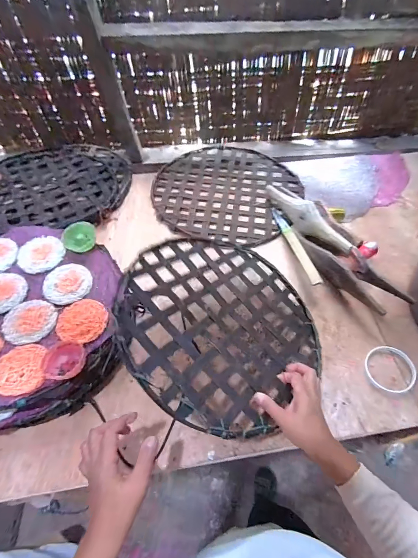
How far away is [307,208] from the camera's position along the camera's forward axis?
2.180 feet

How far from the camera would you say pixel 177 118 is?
988 mm

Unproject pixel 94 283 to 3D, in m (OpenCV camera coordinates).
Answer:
(-0.199, 0.017, 0.563)

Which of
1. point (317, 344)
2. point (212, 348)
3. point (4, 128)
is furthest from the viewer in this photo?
point (4, 128)

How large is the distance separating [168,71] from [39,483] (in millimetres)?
995

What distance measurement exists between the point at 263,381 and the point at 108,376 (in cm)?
27.5

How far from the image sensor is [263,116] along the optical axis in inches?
38.52

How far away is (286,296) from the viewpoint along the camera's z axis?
582 millimetres

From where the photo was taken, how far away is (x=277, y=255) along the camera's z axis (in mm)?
677

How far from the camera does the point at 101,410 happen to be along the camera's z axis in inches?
19.29

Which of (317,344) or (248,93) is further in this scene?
(248,93)

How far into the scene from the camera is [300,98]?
92.9cm

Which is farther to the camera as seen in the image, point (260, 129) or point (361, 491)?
point (260, 129)

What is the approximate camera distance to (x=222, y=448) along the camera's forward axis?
44.0cm

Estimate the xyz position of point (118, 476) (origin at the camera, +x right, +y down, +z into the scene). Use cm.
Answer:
(-10.3, 23.3, 33.3)

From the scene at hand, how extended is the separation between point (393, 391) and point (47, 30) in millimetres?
1111

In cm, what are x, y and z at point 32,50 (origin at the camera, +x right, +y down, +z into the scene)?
(-41.6, -54.1, 86.3)

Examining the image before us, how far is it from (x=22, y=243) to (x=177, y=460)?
0.50m

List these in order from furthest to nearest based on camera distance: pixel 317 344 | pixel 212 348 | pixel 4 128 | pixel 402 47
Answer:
1. pixel 4 128
2. pixel 402 47
3. pixel 317 344
4. pixel 212 348

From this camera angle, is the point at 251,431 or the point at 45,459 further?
the point at 45,459

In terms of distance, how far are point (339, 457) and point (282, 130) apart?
0.96m

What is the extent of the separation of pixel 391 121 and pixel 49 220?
1070 millimetres

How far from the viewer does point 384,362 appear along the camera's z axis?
20.31 inches
